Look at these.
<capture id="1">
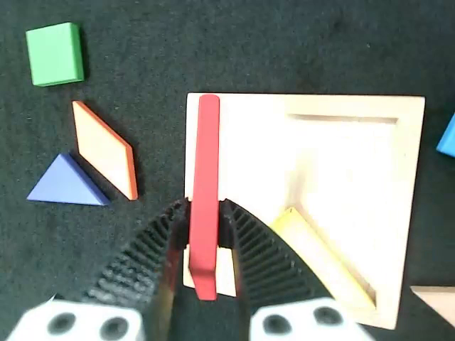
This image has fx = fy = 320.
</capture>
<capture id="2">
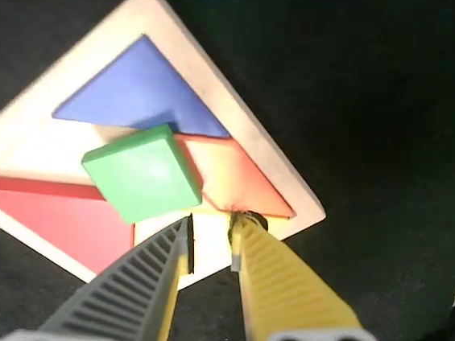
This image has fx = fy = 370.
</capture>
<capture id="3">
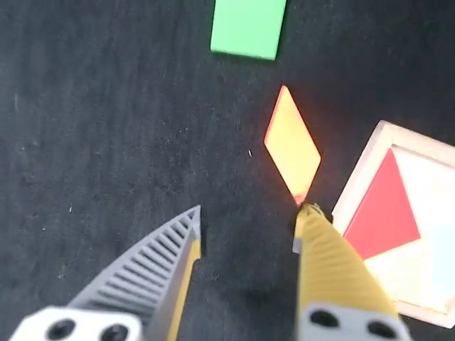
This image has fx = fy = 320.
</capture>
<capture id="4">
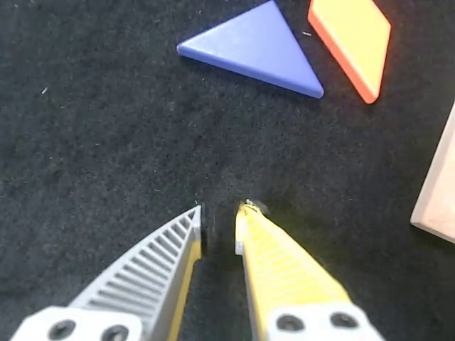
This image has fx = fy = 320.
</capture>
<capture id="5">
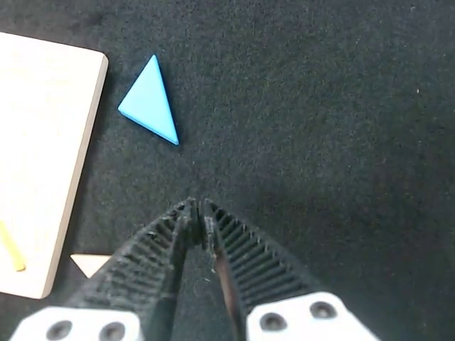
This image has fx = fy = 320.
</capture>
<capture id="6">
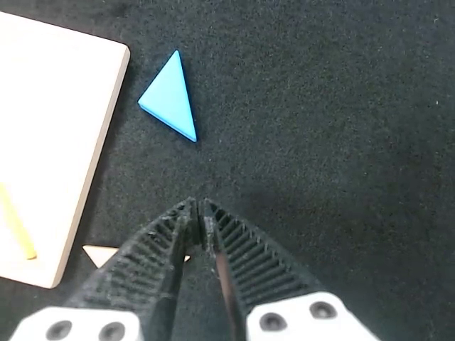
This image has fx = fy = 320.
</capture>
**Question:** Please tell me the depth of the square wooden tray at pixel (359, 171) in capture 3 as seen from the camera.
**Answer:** 196 millimeters.

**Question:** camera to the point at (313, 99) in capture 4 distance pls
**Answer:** 142 millimeters.

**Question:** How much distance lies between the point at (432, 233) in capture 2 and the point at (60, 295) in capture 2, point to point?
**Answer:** 199 millimeters.

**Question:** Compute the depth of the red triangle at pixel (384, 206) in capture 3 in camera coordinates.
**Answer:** 203 millimeters.

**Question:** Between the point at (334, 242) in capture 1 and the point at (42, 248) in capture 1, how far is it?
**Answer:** 216 millimeters.

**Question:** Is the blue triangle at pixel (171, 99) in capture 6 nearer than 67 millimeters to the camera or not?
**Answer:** No.

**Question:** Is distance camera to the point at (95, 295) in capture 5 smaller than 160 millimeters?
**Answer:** Yes.

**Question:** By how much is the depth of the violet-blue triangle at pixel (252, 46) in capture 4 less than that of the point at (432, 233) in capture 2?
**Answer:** 50 millimeters.

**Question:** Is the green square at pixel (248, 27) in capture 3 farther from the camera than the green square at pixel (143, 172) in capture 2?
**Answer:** Yes.

